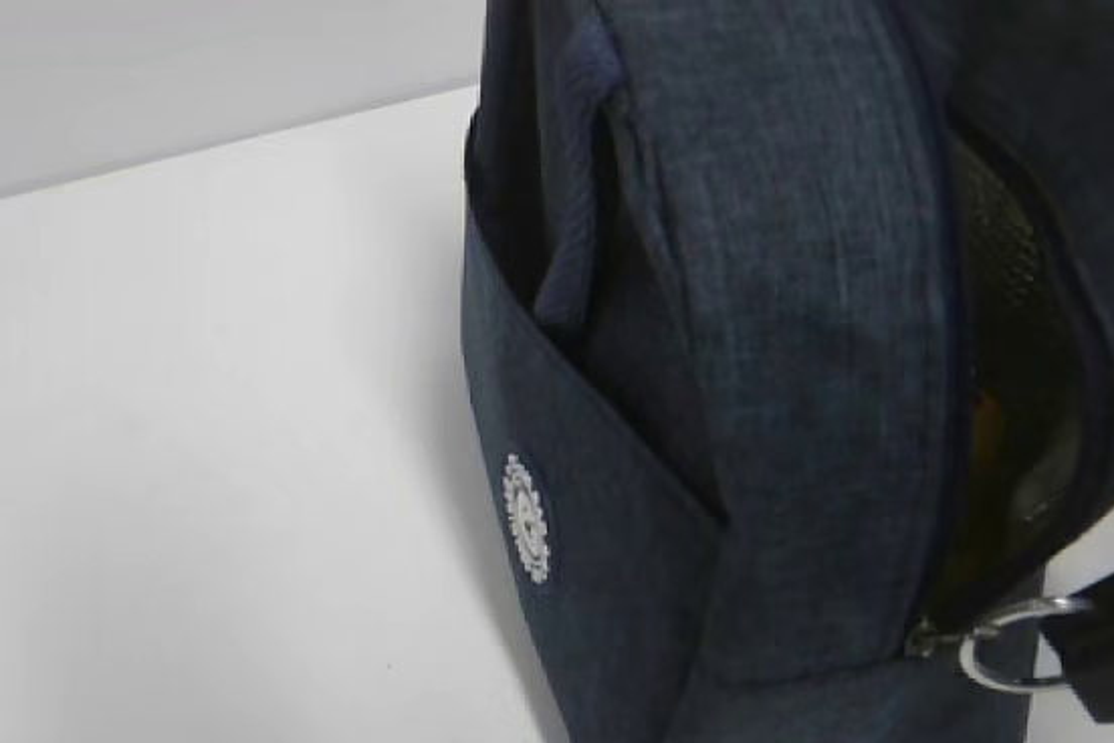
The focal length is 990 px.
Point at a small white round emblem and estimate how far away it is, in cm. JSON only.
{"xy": [527, 517], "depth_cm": 25.3}
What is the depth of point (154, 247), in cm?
42.5
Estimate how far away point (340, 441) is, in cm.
35.4
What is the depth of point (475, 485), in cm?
34.4
